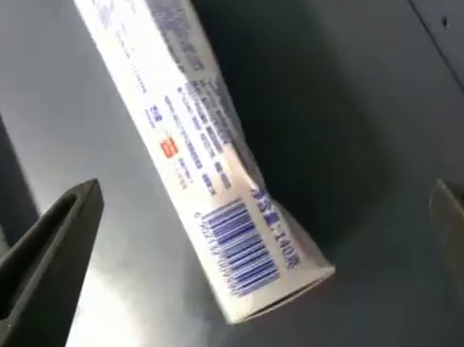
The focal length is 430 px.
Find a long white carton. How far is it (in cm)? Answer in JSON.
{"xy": [263, 263], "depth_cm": 15.4}
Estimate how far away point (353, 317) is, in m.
0.220
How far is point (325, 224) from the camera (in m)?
0.225
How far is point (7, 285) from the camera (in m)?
0.084
